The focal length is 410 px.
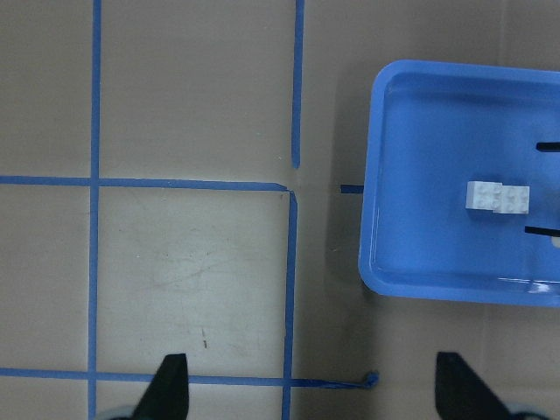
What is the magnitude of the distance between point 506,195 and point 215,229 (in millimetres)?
341

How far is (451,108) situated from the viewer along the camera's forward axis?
1.575 feet

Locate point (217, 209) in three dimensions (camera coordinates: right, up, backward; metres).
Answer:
(-0.078, 0.003, -0.490)

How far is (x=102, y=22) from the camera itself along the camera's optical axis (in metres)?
0.480

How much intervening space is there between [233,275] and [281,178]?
0.131 m

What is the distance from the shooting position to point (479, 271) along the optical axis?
0.489m

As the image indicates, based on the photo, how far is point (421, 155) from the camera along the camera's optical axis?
1.585ft

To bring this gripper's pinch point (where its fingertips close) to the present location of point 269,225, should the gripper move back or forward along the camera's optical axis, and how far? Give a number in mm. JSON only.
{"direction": "forward", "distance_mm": 330}

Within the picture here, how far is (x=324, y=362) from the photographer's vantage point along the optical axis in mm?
497

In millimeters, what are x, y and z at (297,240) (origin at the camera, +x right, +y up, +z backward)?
(18, -34, -490)

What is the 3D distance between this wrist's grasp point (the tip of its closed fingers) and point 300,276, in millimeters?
333

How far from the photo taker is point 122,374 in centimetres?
49.9

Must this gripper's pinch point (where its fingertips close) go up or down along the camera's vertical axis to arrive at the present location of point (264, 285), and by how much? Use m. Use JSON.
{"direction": "down", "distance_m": 0.033}

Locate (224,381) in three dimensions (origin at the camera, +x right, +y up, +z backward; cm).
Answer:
(-7.1, -20.8, -49.9)

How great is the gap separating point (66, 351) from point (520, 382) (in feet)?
1.837

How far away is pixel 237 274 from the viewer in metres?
0.493

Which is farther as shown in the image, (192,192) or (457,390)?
(192,192)

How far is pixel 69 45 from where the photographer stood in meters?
0.482

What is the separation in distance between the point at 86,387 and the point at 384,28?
0.565 m

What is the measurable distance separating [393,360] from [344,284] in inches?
4.40

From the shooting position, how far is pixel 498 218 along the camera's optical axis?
1.596ft

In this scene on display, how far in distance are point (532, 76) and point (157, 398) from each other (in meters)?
0.499

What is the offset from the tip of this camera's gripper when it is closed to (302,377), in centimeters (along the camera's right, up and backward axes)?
(1.2, -14.6, -33.8)

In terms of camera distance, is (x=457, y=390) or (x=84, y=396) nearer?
(x=457, y=390)
